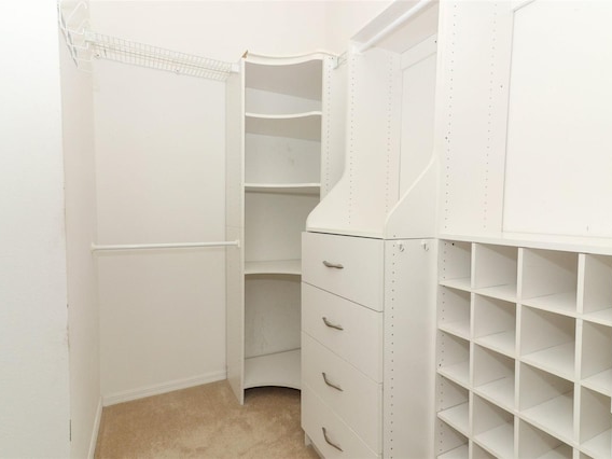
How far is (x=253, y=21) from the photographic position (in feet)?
7.21

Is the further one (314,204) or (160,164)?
(314,204)

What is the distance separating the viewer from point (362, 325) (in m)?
1.21

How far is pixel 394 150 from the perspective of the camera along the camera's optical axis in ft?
5.59

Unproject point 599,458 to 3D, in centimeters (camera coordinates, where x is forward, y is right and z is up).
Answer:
(77, 68, -53)

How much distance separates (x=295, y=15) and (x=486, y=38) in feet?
5.17

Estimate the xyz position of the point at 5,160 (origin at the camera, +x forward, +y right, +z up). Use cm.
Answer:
(91, -82, 19)

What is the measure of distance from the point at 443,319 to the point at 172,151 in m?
1.74

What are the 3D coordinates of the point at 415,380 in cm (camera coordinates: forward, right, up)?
(119, 39, -54)

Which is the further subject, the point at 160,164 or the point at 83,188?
the point at 160,164

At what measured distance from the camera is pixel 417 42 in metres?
1.57

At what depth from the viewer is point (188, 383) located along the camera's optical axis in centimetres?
213

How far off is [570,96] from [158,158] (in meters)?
1.97

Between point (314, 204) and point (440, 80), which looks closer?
point (440, 80)

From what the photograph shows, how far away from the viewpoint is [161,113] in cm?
199

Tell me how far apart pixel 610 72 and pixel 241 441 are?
2.05 m

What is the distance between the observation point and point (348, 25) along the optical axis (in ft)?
7.18

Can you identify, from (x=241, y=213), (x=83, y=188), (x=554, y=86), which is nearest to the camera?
(x=554, y=86)

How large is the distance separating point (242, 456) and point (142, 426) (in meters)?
0.60

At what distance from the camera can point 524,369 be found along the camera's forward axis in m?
0.94

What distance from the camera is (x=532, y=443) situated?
38.5 inches

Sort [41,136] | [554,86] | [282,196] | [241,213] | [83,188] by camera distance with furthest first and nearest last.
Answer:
1. [282,196]
2. [241,213]
3. [83,188]
4. [554,86]
5. [41,136]

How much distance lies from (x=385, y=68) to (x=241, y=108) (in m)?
0.79
